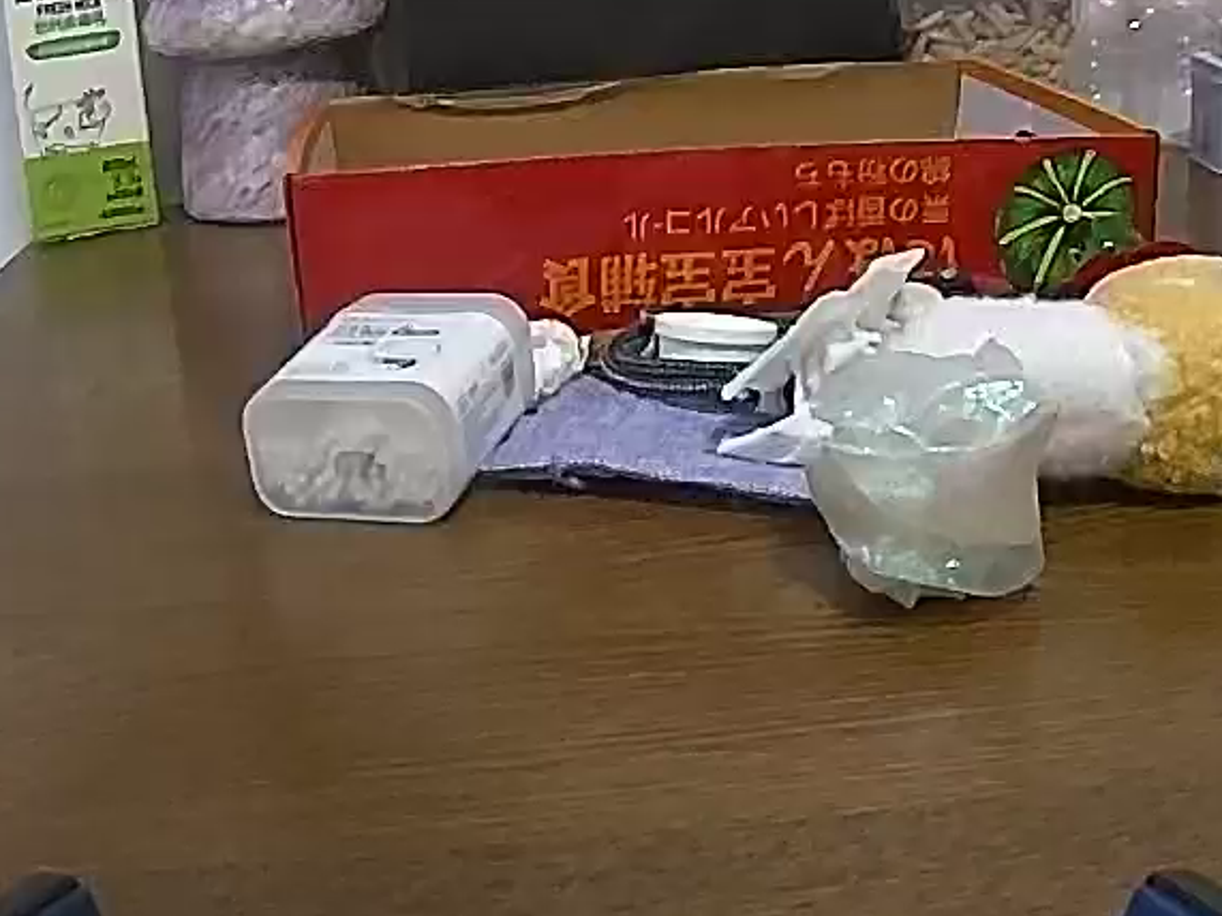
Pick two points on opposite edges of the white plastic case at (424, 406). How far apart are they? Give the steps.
Physical size ≈ 8.3 cm
Opposite edges: (247, 406), (525, 406)
Size in pixels = 525 − 247 = 278 px
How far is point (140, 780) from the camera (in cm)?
32.8
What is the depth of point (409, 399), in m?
0.432
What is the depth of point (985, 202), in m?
0.564
